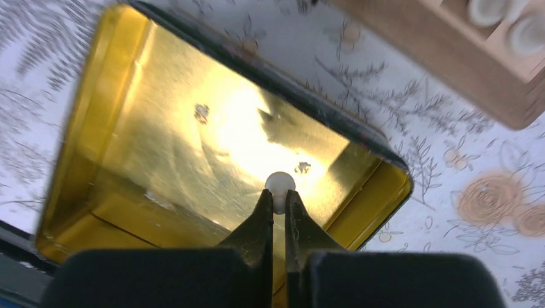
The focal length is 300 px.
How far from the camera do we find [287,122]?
19.6cm

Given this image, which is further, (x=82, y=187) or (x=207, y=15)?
(x=82, y=187)

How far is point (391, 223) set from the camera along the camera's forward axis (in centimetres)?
22.2

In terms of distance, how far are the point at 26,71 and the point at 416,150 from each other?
0.871ft

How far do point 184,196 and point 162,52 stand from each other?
10.2cm

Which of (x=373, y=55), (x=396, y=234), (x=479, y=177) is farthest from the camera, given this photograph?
(x=396, y=234)

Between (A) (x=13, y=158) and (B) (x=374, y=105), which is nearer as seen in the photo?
(B) (x=374, y=105)

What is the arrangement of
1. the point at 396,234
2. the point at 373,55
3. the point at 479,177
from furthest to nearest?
the point at 396,234 → the point at 479,177 → the point at 373,55

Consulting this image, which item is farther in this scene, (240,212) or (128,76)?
(240,212)

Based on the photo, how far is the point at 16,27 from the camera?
0.635ft

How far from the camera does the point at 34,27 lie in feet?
0.631

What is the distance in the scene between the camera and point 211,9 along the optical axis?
179 mm

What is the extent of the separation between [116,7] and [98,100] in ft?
0.191

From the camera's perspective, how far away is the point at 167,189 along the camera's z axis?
0.225 metres

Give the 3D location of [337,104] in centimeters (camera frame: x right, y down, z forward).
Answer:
(4.2, -3.2, 19.3)

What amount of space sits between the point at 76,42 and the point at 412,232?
0.266m

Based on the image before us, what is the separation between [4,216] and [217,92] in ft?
0.710

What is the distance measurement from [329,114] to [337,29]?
0.193 ft

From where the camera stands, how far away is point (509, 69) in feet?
0.497

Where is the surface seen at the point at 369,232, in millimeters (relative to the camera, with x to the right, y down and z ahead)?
(54, 44, 165)

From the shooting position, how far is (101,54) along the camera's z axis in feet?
0.479

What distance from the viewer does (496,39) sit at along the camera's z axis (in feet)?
0.483

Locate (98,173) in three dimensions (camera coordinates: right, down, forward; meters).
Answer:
(-0.127, 0.014, 0.223)
